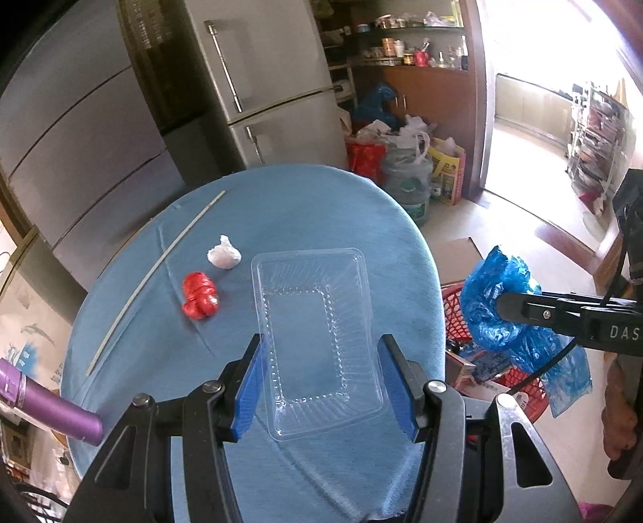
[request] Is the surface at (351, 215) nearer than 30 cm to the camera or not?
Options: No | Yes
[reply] No
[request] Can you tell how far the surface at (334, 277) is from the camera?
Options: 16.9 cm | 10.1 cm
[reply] 16.9 cm
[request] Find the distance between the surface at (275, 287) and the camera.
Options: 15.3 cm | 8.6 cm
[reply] 15.3 cm
